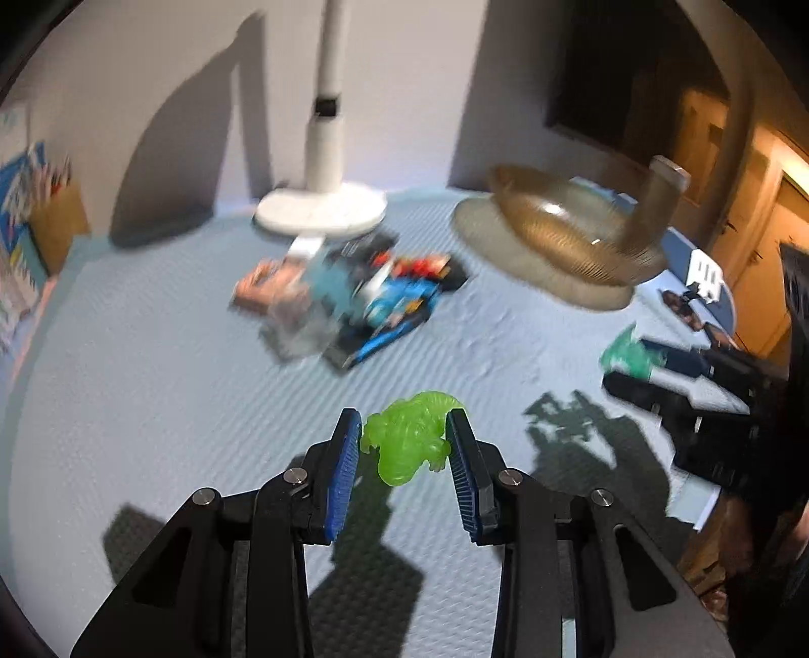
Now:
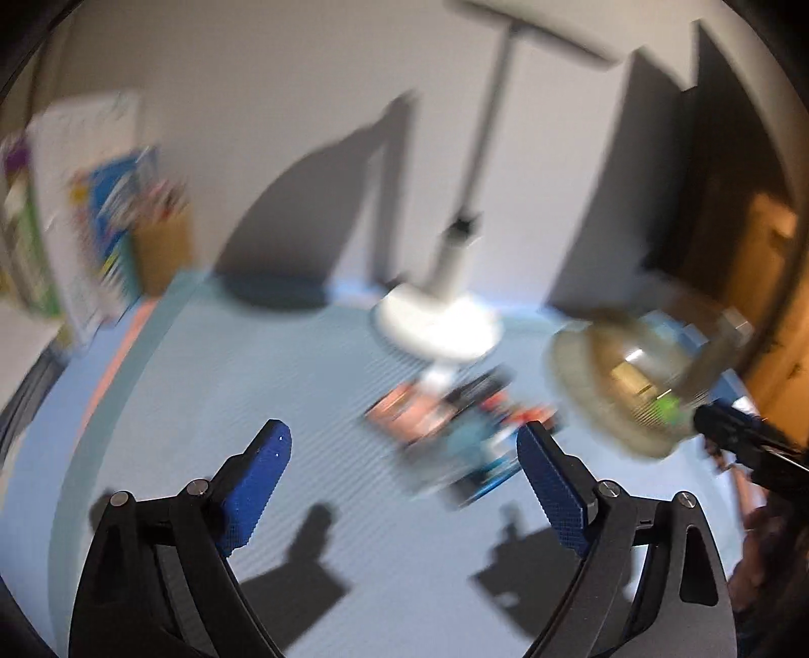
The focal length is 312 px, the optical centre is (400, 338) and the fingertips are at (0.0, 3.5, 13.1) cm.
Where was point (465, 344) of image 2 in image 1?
[347, 218]
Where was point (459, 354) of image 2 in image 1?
[337, 226]
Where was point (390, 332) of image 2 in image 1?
[266, 224]
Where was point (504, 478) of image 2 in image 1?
[396, 334]
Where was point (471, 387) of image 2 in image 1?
[348, 249]
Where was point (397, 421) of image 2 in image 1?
[262, 291]
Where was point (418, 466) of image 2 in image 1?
[286, 330]
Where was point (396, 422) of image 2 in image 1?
[262, 292]
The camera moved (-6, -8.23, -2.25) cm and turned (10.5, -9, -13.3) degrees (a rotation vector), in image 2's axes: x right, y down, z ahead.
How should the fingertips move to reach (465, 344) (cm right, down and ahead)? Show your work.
In image 1: (347, 218)
Lens distortion: too large to triangulate
Depth by eye ~ 36.7 cm
Right of the camera ~ 7.8 cm
Down from the camera ~ 0.7 cm
Offset = (right, down, depth) - fingertips = (7.8, 0.7, 36.7) - (0.0, 3.5, 13.1) = (7.8, -2.8, 23.6) cm
Is that point where the fingertips would close? no
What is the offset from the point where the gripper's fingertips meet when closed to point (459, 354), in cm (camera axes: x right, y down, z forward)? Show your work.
In image 1: (337, 226)
Lens distortion: too large to triangulate
Depth by eye ~ 35.0 cm
Right of the camera = (x - centre x) * depth / focal length = (459 - 400) * 35.0 / 312 = 6.6 cm
Down from the camera = (y - centre y) * depth / focal length = (354 - 338) * 35.0 / 312 = 1.8 cm
Offset = (right, down, depth) - fingertips = (6.6, 1.8, 35.0) - (0.0, 3.5, 13.1) = (6.6, -1.7, 21.9) cm
Is that point where the fingertips would close? no
